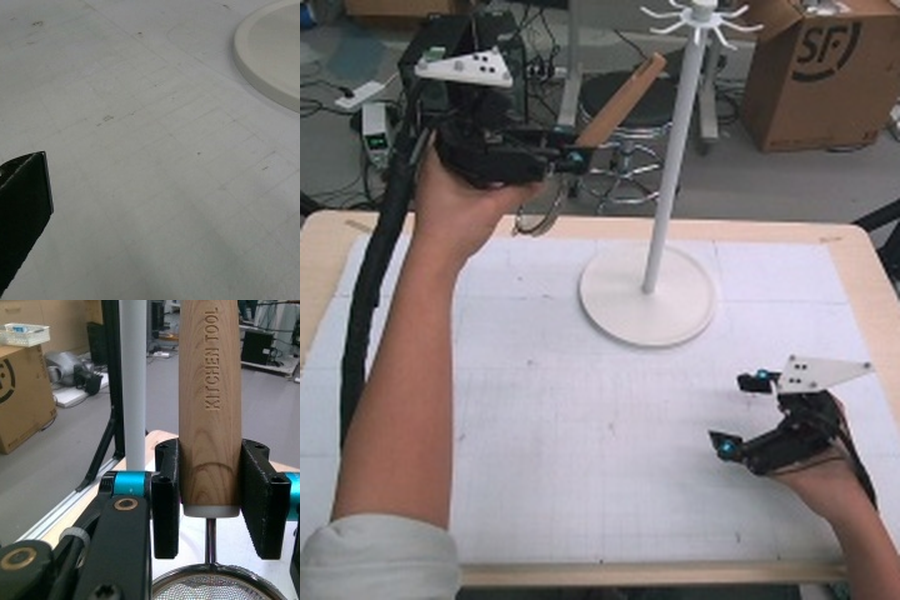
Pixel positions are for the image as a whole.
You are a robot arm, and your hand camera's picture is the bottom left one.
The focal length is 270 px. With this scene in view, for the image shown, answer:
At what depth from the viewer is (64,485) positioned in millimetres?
1481

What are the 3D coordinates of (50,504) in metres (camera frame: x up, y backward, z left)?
(-0.263, -1.375, 0.473)

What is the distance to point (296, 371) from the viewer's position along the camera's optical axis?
289.3 centimetres

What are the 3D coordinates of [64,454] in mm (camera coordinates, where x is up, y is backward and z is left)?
(-26, -1704, 506)

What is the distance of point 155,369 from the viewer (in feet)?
9.807

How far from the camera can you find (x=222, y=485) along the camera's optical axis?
91 millimetres

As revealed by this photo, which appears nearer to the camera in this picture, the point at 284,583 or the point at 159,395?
the point at 284,583

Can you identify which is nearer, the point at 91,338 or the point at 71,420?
the point at 71,420

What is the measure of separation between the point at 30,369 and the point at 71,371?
2.052ft

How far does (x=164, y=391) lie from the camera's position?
8.210 ft

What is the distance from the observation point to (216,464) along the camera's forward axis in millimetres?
91

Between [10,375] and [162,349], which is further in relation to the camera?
[162,349]

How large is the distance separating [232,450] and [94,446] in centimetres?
171.8

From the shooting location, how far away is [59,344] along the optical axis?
307.1 centimetres

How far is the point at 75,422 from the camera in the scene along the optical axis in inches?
79.43

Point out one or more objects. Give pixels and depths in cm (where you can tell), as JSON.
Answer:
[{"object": "strainer", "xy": [209, 399], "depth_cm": 9.1}, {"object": "pole", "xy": [131, 388], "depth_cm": 21.1}, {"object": "mesh bowl", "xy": [209, 591]}]

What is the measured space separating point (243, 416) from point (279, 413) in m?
0.340

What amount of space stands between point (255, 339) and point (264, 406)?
109.9cm
